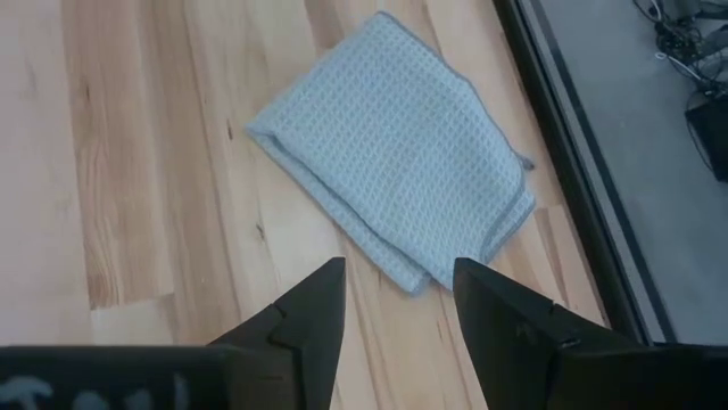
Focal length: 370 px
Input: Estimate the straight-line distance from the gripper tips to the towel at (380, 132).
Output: About 8.6 in.
